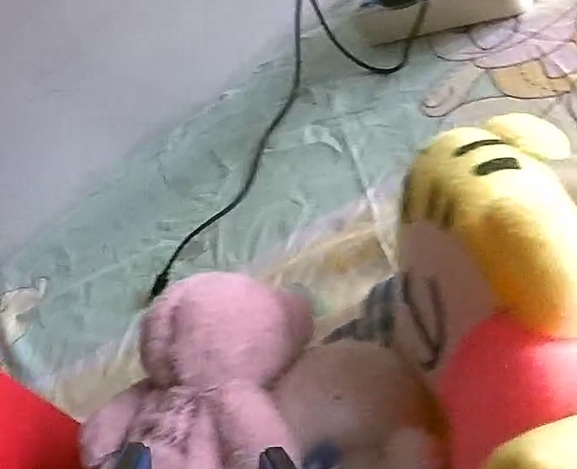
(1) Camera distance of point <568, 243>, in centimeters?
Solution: 16.6 cm
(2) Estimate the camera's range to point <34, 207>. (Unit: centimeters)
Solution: 74.3 cm
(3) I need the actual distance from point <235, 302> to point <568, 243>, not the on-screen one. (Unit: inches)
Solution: 4.9 in
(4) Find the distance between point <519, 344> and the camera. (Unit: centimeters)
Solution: 17.3 cm
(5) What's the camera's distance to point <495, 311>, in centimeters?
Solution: 18.3 cm
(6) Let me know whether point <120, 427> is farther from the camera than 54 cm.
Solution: no
